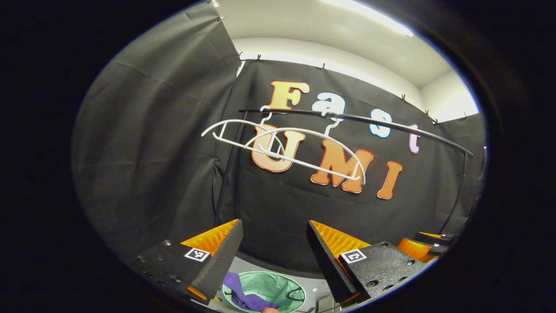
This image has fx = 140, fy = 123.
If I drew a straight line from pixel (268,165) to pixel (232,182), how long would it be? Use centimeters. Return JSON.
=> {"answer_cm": 33.9}
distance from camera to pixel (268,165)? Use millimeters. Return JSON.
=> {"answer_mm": 939}
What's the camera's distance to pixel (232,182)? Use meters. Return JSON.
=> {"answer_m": 1.030}
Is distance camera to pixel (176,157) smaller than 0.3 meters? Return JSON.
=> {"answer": false}
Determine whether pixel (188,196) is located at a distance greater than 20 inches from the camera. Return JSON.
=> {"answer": true}
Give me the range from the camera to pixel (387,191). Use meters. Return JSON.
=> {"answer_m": 0.752}
